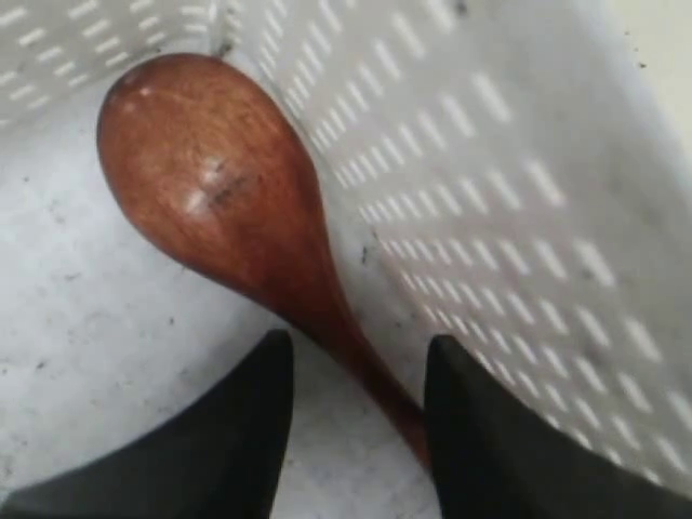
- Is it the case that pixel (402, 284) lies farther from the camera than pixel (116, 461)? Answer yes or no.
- Yes
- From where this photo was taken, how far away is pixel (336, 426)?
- 5.1 inches
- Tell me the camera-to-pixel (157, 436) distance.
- 2.9 inches
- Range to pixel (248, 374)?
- 3.7 inches
